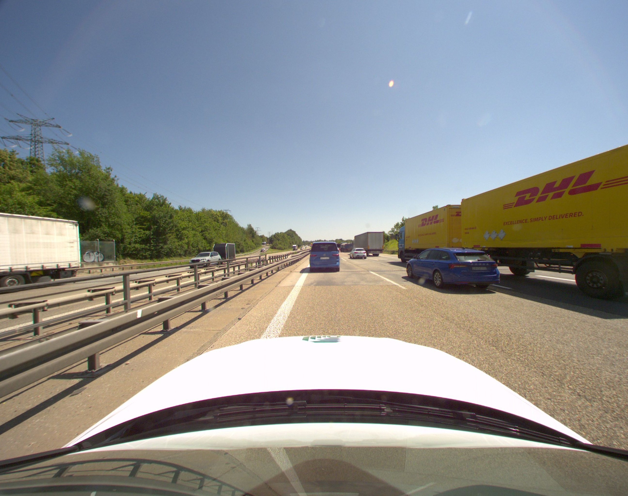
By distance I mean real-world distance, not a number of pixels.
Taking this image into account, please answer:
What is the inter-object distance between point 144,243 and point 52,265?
86.7 ft

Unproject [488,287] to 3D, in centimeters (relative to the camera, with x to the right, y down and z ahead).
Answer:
(585, 139, 809)

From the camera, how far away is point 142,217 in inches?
1575

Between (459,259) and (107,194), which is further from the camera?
(107,194)

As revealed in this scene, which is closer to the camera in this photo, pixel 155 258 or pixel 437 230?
pixel 437 230

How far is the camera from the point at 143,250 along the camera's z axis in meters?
36.4

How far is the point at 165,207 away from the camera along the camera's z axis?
4778cm

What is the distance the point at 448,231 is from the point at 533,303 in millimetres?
8822

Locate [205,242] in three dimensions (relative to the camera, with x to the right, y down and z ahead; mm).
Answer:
(-29263, -1174, 60661)

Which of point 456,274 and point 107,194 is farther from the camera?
point 107,194

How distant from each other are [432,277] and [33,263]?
65.4 feet

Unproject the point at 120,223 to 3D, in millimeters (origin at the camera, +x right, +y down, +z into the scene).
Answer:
(-24649, -2810, 29304)

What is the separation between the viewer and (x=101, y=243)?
16.4 m

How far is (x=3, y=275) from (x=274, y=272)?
12.7m

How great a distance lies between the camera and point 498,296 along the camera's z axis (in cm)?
693

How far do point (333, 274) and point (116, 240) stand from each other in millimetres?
32441

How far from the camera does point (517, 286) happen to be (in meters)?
8.48

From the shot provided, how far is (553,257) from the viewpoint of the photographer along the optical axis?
331 inches

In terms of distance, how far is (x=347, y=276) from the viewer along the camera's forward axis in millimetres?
11625

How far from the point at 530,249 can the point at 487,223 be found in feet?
6.79

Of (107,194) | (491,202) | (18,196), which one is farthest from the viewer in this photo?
(107,194)

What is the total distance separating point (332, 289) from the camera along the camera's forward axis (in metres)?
8.39

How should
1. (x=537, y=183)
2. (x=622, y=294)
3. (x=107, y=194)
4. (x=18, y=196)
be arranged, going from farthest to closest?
(x=107, y=194) > (x=18, y=196) > (x=537, y=183) > (x=622, y=294)
